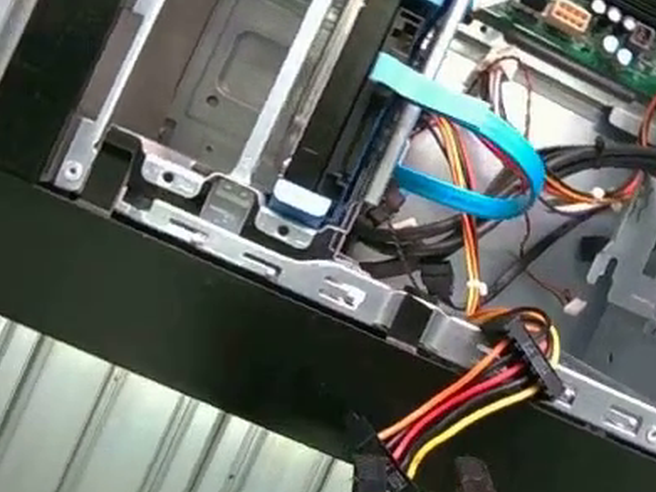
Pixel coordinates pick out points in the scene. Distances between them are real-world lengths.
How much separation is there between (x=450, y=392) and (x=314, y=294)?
45 mm

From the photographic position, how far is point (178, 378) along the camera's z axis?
18.0 cm

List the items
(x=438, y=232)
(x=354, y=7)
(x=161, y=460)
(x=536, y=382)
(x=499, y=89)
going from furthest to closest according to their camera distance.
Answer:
(x=161, y=460)
(x=499, y=89)
(x=438, y=232)
(x=354, y=7)
(x=536, y=382)

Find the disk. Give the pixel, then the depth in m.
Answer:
(376, 104), 0.195 m

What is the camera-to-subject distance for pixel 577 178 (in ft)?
1.058

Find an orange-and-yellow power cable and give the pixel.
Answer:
[473, 390]

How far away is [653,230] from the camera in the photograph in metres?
0.297

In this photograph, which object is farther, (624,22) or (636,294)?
(624,22)

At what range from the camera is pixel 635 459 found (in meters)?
0.185

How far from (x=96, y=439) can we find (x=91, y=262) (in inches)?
8.38

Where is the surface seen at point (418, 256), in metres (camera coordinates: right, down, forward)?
(0.039, 0.004, 0.285)

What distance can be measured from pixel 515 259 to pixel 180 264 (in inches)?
8.76

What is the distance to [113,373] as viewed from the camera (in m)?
0.356

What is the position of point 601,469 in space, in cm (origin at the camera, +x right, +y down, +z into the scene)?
(7.8, 6.4, 18.5)

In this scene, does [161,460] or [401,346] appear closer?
[401,346]

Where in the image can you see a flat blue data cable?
(509, 138)

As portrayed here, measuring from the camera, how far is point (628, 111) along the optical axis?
34.6cm

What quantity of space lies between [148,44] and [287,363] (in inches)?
3.76

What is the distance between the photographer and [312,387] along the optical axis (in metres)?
0.181

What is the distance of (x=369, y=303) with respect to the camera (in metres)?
0.186
